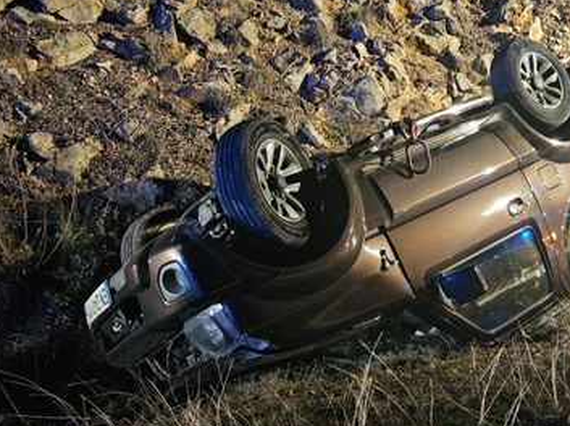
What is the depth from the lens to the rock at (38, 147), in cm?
662.5
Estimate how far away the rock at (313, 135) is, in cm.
740.2
